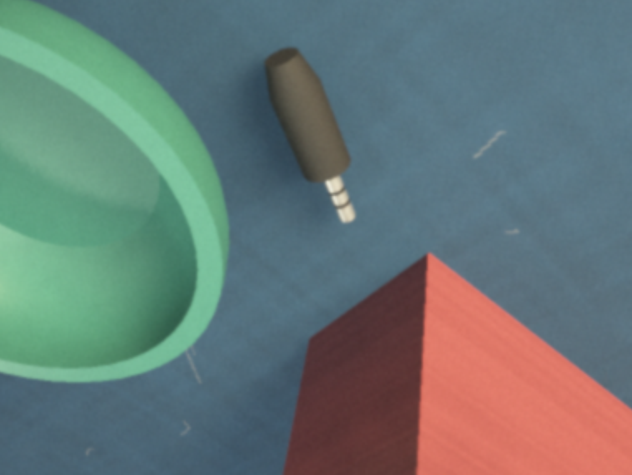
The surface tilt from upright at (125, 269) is 50 deg.
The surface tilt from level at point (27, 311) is 63 deg.
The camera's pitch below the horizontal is 48 deg.
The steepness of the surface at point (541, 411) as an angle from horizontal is 90 deg.
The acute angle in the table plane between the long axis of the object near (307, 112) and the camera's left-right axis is 70 deg.
